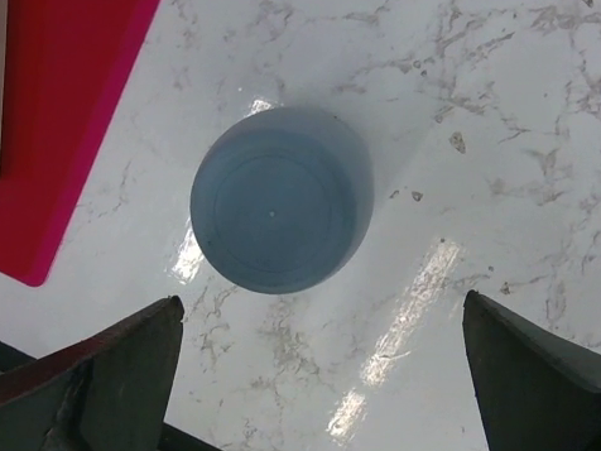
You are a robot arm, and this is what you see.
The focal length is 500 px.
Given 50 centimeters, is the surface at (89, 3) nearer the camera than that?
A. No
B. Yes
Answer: B. Yes
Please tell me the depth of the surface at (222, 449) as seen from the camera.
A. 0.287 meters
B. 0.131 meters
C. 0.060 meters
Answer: A. 0.287 meters
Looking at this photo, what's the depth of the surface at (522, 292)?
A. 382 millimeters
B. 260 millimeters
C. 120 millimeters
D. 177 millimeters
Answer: B. 260 millimeters
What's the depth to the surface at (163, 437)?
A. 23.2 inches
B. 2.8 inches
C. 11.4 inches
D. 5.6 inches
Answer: C. 11.4 inches
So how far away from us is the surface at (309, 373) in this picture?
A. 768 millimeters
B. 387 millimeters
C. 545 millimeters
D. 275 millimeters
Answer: D. 275 millimeters
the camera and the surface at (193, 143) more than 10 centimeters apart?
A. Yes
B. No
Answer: A. Yes
